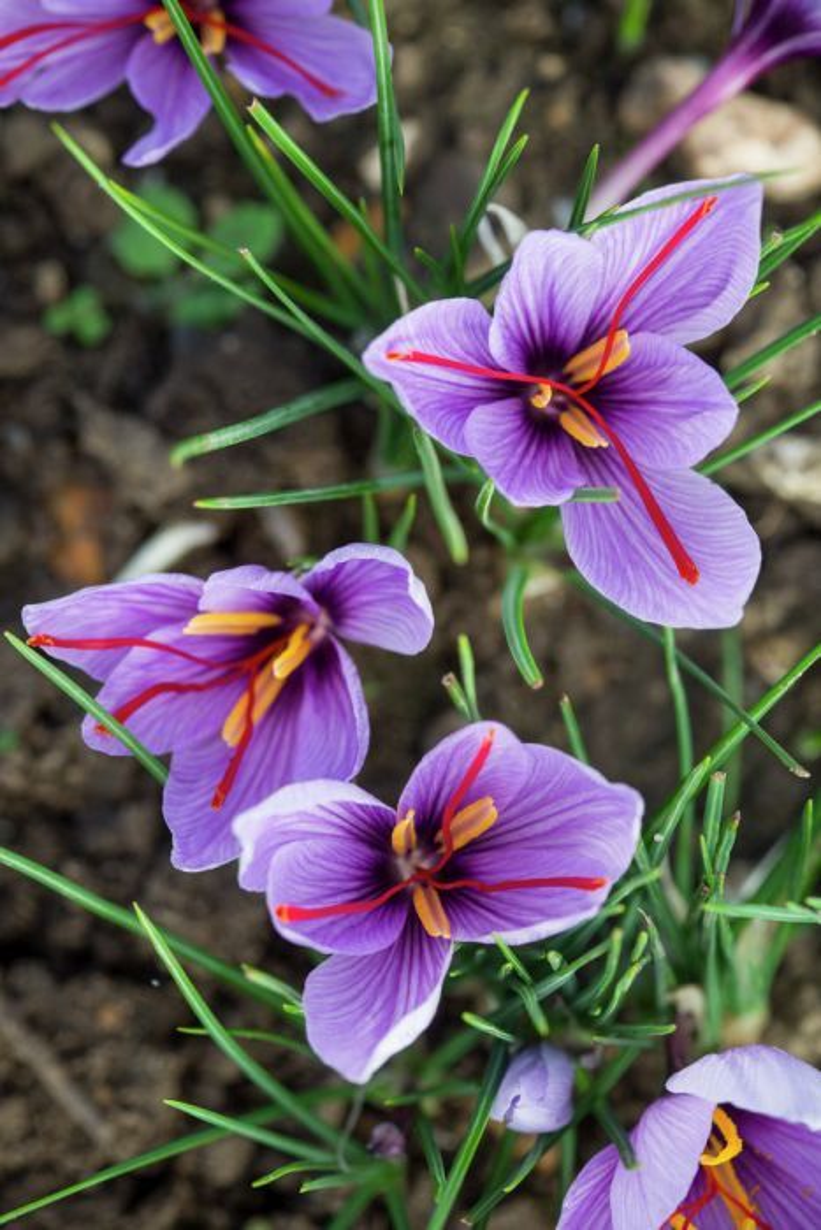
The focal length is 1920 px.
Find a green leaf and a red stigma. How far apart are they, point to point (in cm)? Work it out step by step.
Green leaf: at (231, 1042), depth ≈ 22.9 cm
Red stigma: at (646, 278), depth ≈ 23.3 cm
Offset across the image ≈ 10.4 cm
Depth offset = 23.3 − 22.9 = 0.4 cm
Straight-line distance = √(offset across the image² + depth offset²) = √(10.4² + 0.4²) = 10.4 cm
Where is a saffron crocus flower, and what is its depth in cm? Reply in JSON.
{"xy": [603, 396], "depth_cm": 24.3}
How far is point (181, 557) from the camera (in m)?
0.298
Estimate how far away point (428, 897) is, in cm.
22.7
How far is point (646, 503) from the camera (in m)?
0.230
